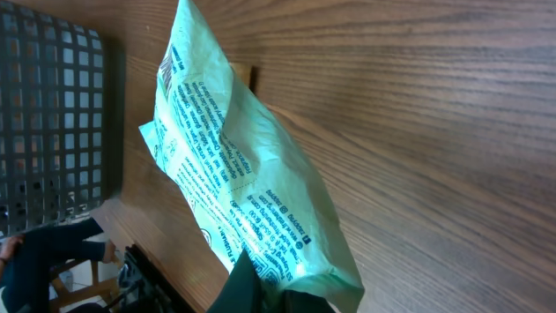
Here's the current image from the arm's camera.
distance camera the spot at pixel (x=477, y=160)
Options: 21.8 centimetres | 11.2 centimetres
21.8 centimetres
How much extra depth does the spot at pixel (x=40, y=216) have over the spot at pixel (x=356, y=33)?
Options: 22.7 centimetres | 61.6 centimetres | 37.4 centimetres
22.7 centimetres
camera to the spot at pixel (x=235, y=289) distance pls
Options: 66.1 centimetres | 30.2 centimetres | 6.3 centimetres | 13.8 centimetres
6.3 centimetres
which of the spot at pixel (x=309, y=116) and the spot at pixel (x=168, y=197) does the camera see from farther away
Options: the spot at pixel (x=168, y=197) | the spot at pixel (x=309, y=116)
the spot at pixel (x=168, y=197)
